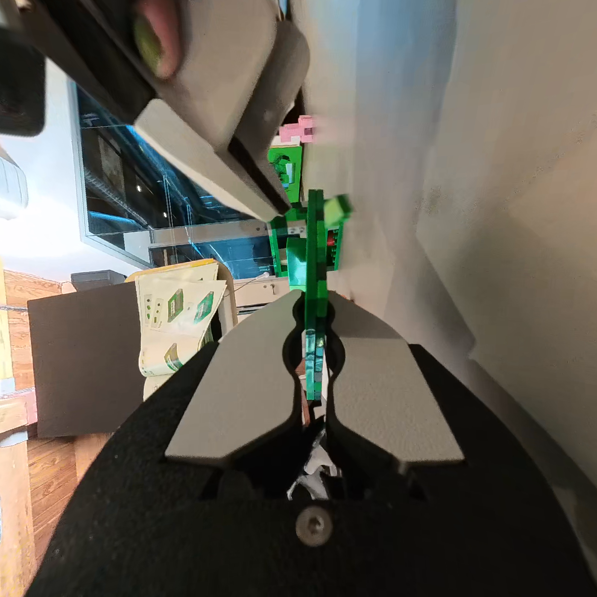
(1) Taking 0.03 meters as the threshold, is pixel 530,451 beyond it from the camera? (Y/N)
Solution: Y
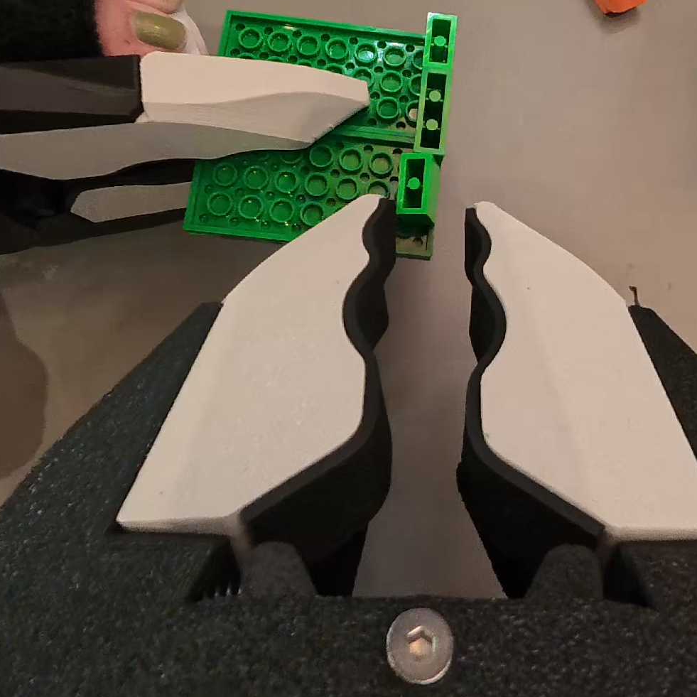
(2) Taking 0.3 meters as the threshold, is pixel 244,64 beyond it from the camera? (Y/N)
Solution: N
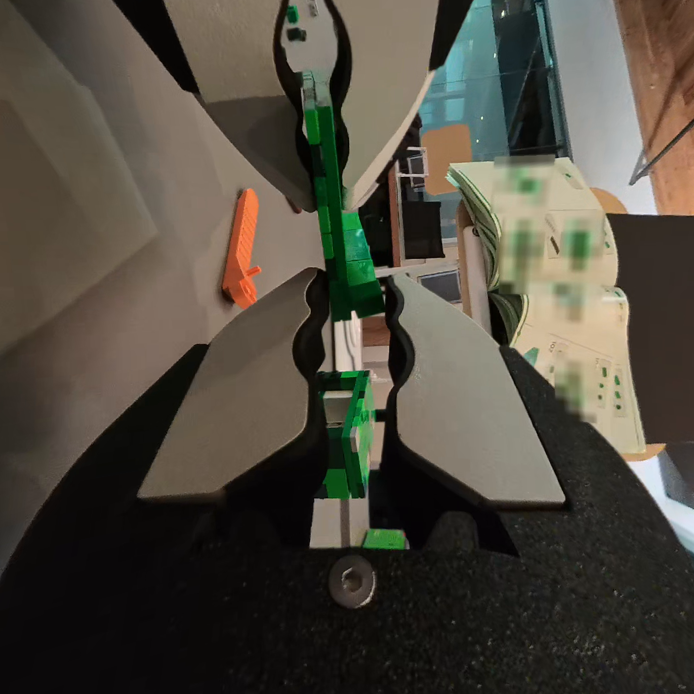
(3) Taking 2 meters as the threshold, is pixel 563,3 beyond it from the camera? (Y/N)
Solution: Y
